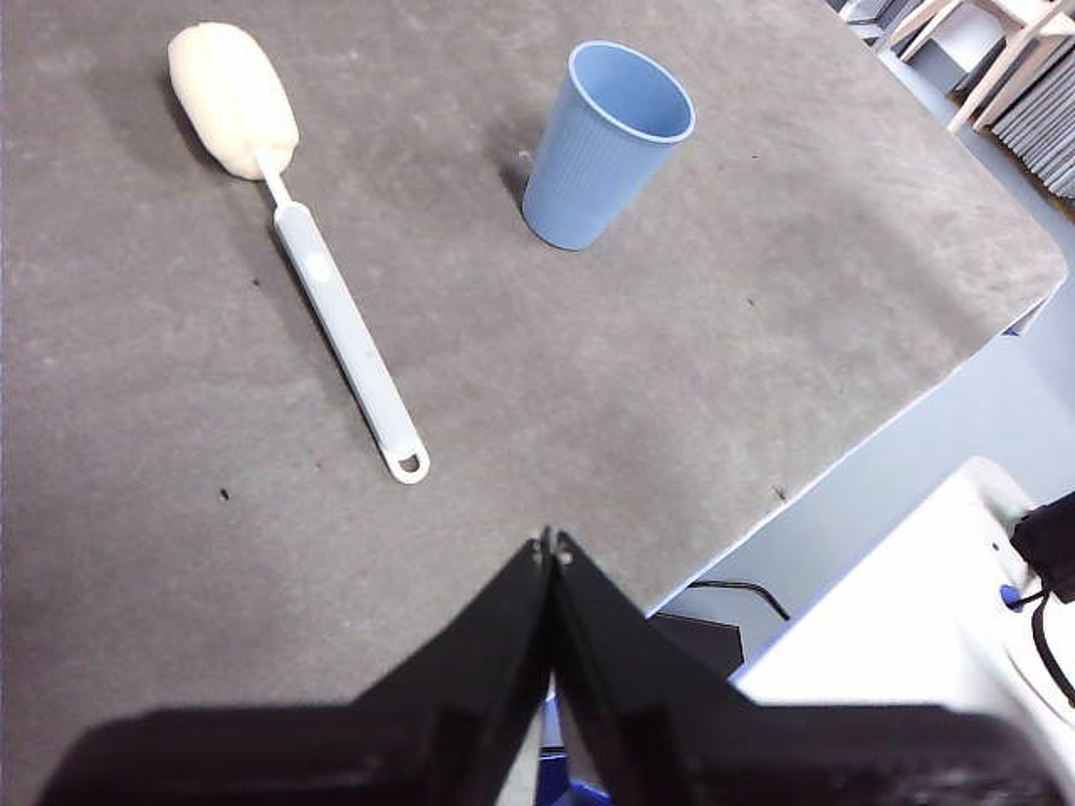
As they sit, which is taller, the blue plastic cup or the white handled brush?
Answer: the blue plastic cup
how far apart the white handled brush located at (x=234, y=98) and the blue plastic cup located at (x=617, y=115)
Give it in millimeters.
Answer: about 222 millimeters
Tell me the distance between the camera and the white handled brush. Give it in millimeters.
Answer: about 404 millimeters
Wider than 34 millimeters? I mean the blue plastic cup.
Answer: yes
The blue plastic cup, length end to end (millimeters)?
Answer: about 124 millimeters
